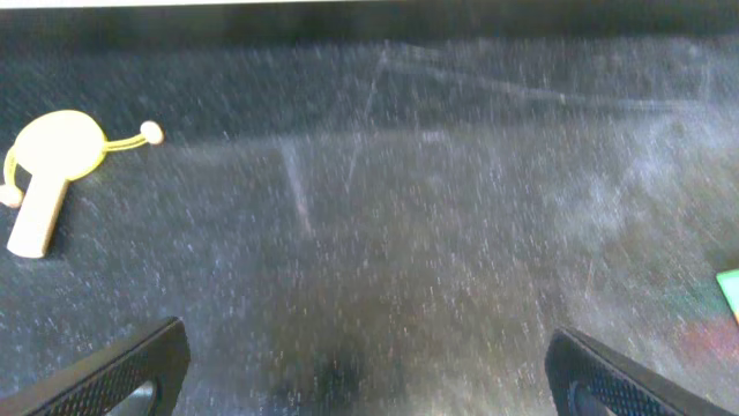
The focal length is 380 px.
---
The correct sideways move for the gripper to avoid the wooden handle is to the right.
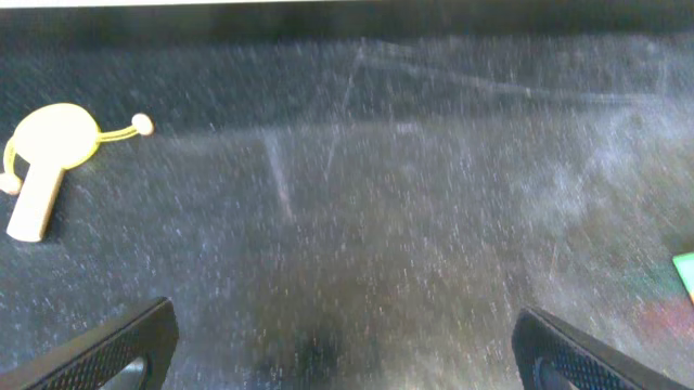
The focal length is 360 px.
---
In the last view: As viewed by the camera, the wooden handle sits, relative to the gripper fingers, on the left.
